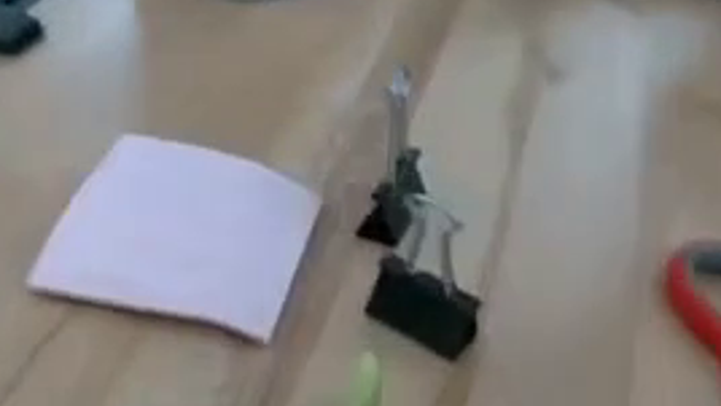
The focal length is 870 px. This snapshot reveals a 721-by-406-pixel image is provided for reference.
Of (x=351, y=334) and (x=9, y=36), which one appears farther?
(x=9, y=36)

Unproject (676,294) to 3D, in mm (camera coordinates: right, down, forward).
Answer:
(103, 30, 284)

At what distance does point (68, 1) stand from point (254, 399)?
25.3cm

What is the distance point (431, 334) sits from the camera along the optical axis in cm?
25.5

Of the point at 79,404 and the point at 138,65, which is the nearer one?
the point at 79,404

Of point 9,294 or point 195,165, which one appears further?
point 195,165

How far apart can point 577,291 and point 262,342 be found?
10.7 centimetres

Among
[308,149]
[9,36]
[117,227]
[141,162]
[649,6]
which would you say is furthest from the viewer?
[649,6]

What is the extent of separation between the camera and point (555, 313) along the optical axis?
276 millimetres

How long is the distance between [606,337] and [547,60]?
182 millimetres

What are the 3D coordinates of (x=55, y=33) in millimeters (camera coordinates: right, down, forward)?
(-132, -72, 385)

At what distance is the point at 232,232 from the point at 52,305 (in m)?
0.060

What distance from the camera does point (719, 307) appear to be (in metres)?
0.286

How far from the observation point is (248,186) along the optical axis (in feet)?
0.970

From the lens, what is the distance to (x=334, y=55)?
0.398 m

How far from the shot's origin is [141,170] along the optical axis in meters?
0.295

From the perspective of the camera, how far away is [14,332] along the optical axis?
243 millimetres

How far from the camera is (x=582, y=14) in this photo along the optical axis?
0.463 m

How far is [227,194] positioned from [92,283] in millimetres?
56

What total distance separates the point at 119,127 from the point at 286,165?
6.6cm

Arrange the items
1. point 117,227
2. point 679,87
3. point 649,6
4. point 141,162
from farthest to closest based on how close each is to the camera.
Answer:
1. point 649,6
2. point 679,87
3. point 141,162
4. point 117,227

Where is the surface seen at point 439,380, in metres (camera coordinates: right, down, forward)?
(0.023, 0.051, 0.247)

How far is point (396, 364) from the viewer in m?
0.250
